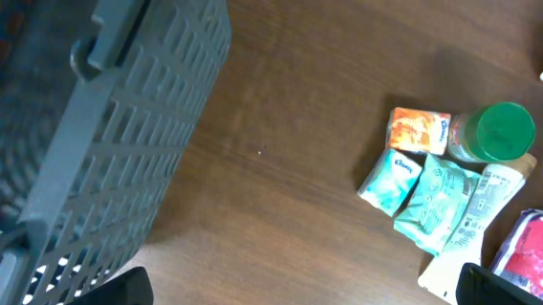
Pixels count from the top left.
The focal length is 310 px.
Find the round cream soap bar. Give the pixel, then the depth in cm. I don't see the round cream soap bar anywhere in the frame.
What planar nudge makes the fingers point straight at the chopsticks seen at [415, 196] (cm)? I can't find the chopsticks in this picture.
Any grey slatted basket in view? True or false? true
